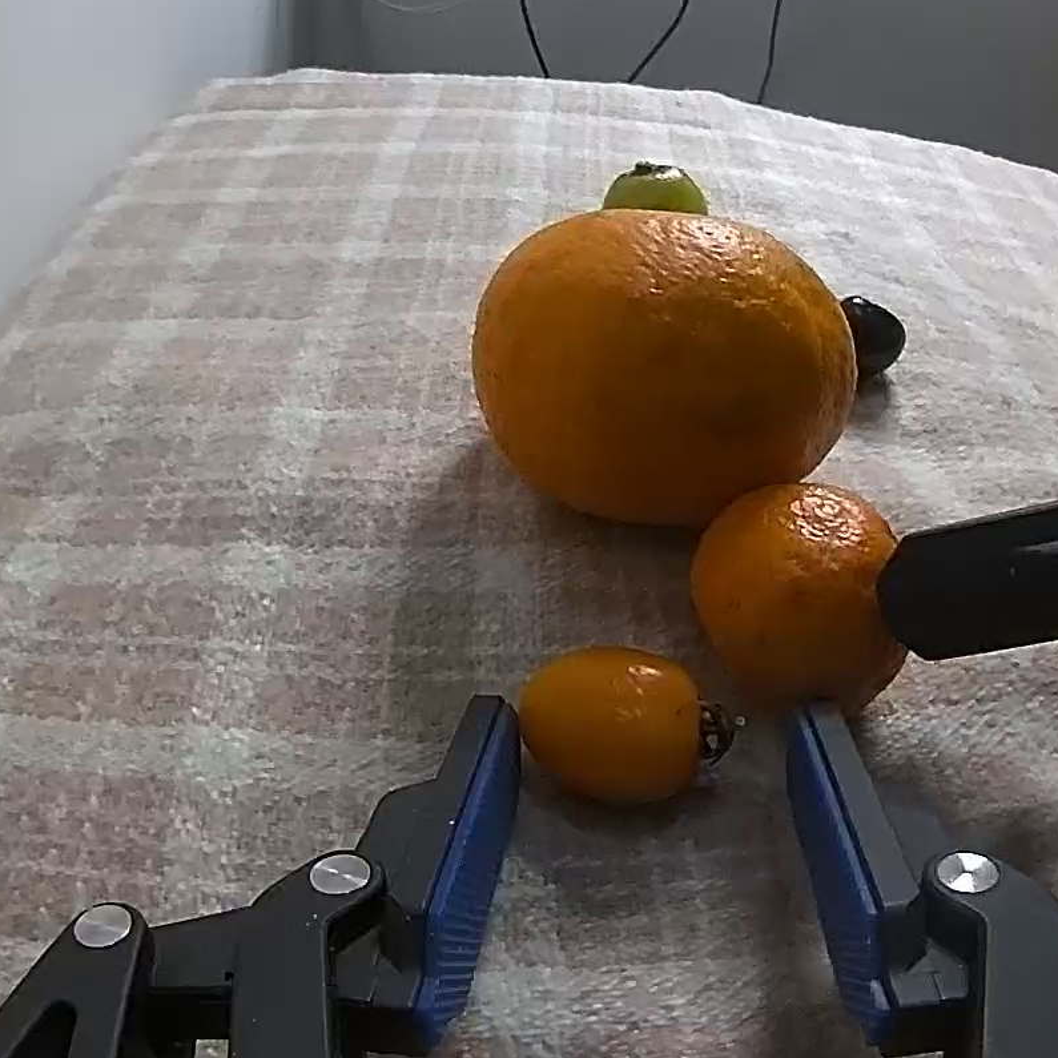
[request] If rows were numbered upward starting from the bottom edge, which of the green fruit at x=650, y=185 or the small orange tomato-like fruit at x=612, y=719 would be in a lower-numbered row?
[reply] the small orange tomato-like fruit
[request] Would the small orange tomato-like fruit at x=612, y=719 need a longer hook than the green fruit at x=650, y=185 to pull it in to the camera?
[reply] no
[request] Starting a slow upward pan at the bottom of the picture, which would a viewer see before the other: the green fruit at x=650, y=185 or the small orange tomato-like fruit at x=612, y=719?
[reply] the small orange tomato-like fruit
